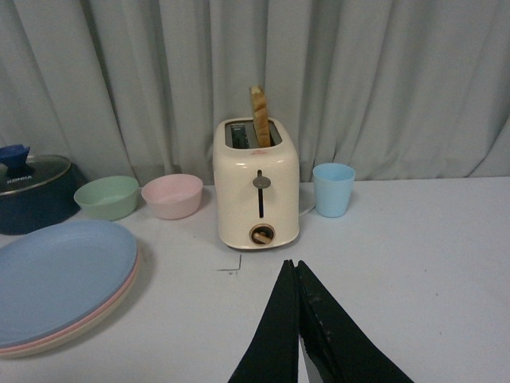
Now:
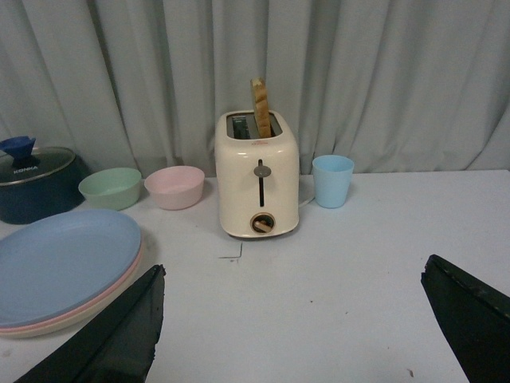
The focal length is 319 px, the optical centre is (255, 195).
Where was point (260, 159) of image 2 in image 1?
[259, 170]
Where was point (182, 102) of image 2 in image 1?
[180, 109]
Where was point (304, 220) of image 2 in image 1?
[305, 230]
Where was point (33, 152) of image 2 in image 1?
[28, 161]
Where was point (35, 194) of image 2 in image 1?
[29, 204]
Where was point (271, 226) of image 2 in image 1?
[270, 237]
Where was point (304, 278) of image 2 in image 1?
hidden
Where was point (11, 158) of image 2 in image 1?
[5, 167]
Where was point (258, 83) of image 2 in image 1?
[257, 91]
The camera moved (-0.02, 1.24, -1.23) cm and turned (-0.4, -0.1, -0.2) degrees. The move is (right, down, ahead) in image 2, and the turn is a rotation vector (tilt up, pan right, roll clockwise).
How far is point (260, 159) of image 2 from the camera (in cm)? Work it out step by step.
In image 1: (259, 170)
Lens distortion: small
Without the rotation = (259, 170) rotated by (0.4, 0.1, 0.2) degrees = (260, 168)
Shift in y = 168 - 159 = 9 px, too small to triangulate
Depth: about 45.2 cm
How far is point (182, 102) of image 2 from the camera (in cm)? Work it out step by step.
In image 1: (180, 109)
Lens distortion: small
Without the rotation = (180, 109) rotated by (0.4, 0.1, 0.2) degrees = (181, 106)
Shift in y = 106 - 102 = 4 px, too small to triangulate
Depth: about 61.8 cm
